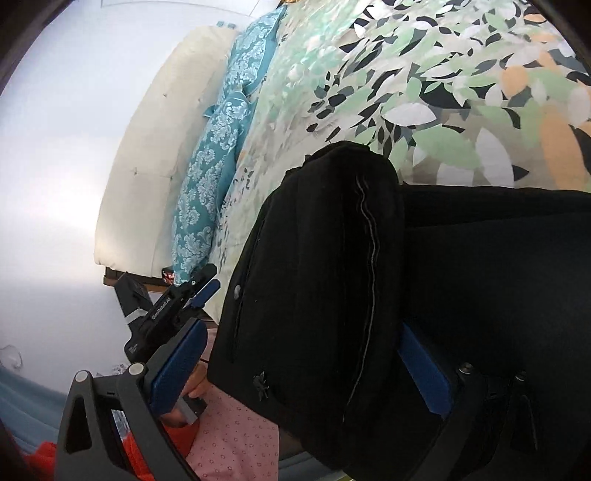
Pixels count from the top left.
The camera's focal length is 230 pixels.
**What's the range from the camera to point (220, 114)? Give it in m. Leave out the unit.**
0.668

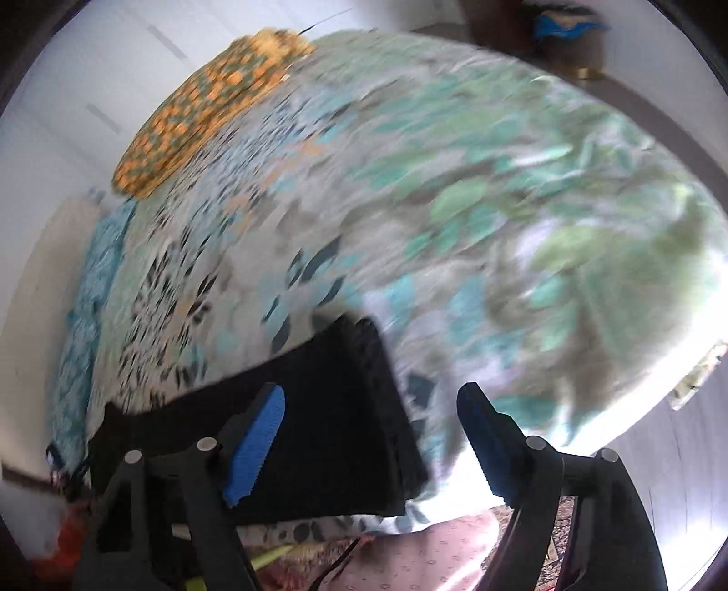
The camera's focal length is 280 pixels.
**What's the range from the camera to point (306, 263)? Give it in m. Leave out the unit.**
0.273

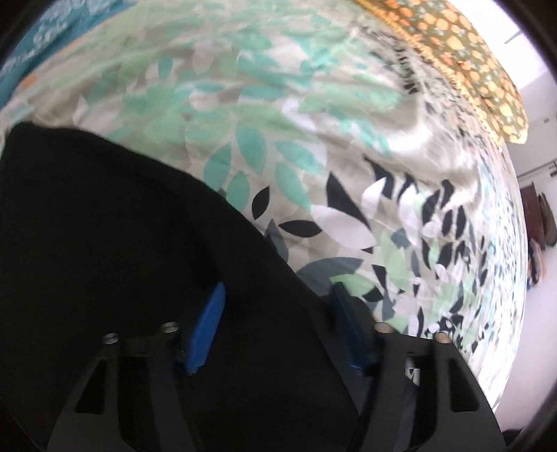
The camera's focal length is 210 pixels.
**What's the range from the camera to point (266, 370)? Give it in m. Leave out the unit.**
0.100

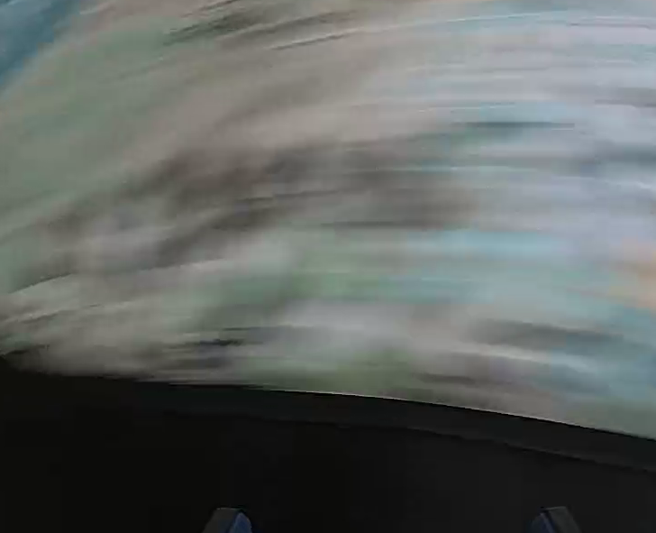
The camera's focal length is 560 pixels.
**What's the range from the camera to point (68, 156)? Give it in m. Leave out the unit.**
0.477

